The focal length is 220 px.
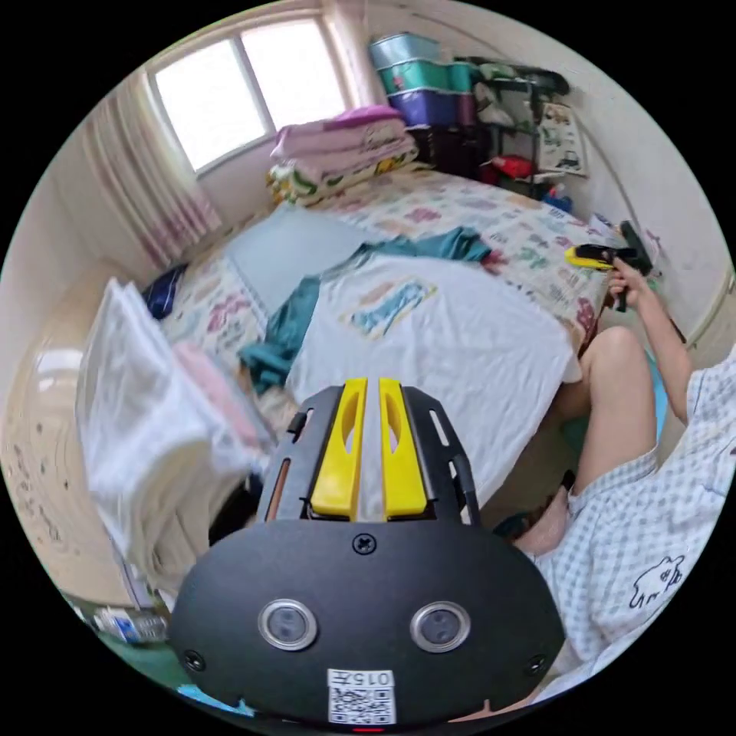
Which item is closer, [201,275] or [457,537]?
[457,537]

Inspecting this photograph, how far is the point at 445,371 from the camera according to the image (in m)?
0.456

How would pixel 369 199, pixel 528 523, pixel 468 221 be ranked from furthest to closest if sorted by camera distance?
pixel 369 199, pixel 468 221, pixel 528 523

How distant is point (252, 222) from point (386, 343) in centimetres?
184.5

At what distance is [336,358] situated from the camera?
526 mm

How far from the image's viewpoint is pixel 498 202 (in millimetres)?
851

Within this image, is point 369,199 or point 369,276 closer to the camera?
point 369,276

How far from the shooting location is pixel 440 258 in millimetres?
641

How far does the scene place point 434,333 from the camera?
1.665 ft

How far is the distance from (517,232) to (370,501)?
1.133 m

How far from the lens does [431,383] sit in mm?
451

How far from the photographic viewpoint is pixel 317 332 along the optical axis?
577 millimetres

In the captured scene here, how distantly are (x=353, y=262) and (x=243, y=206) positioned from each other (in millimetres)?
1725

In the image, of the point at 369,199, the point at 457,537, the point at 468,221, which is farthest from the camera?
the point at 369,199

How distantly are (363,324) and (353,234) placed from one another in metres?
0.566

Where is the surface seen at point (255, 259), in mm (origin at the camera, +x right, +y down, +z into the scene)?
(-594, -601, 937)

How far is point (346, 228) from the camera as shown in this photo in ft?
2.891

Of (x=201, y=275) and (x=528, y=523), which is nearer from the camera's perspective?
(x=528, y=523)

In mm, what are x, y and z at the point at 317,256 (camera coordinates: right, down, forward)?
(-217, -490, 799)

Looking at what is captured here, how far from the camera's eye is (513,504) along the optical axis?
0.721 meters

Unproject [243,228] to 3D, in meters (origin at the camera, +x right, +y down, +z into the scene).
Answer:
(-1.077, -1.245, 1.396)

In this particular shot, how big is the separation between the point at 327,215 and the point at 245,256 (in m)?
0.534

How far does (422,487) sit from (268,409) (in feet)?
1.799
